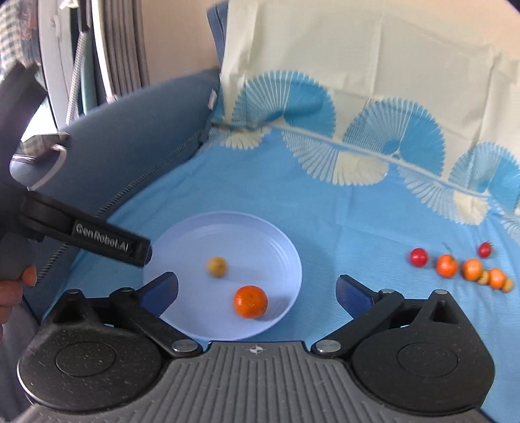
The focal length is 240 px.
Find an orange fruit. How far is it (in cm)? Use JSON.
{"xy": [250, 301], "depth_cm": 24.9}
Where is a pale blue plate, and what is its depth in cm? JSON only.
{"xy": [259, 253], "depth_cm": 32.4}
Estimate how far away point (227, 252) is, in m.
0.326
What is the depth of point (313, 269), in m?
0.316
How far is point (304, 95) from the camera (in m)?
0.510
